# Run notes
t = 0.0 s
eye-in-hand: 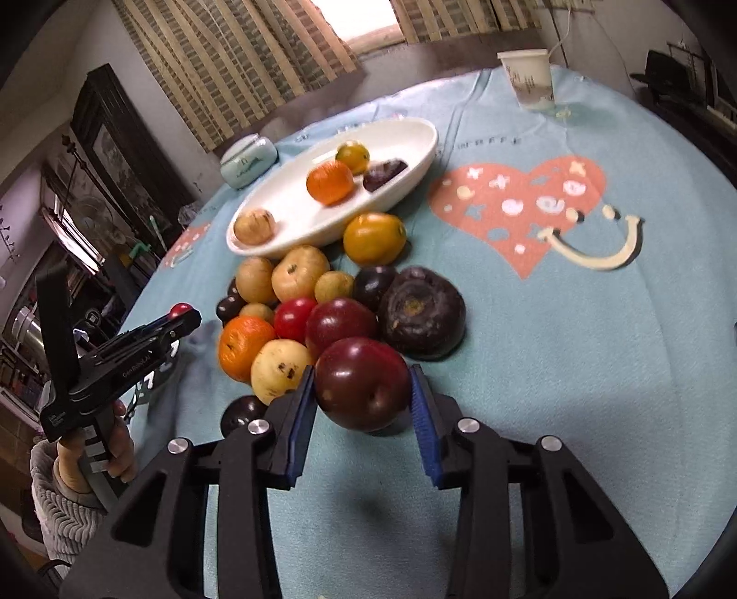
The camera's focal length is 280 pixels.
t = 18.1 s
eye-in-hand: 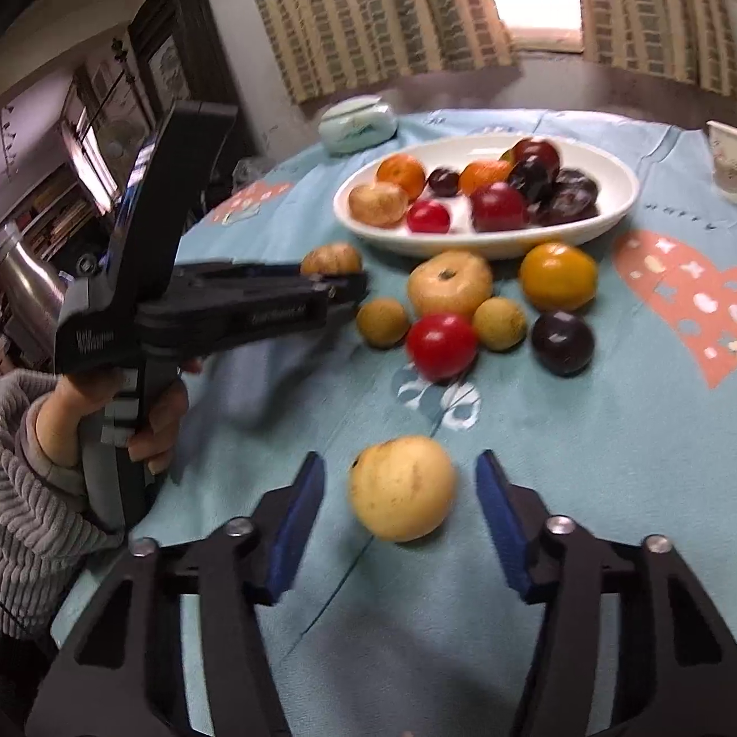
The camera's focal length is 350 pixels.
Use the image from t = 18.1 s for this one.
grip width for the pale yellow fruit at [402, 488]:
0.037 m
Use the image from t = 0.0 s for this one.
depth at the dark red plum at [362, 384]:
0.101 m
